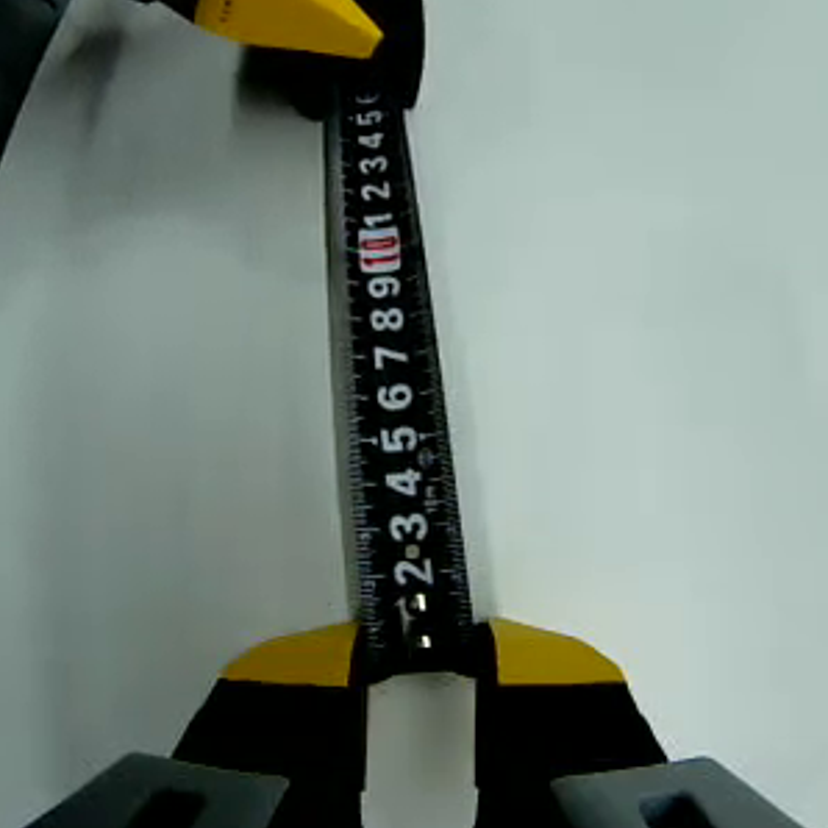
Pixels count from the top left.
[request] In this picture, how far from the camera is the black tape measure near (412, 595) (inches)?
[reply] From the lens, the black tape measure near (412, 595) is about 4.3 inches away.
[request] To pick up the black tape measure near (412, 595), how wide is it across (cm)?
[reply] A gripper closing on the black tape measure near (412, 595) needs an opening of about 2.2 centimetres.
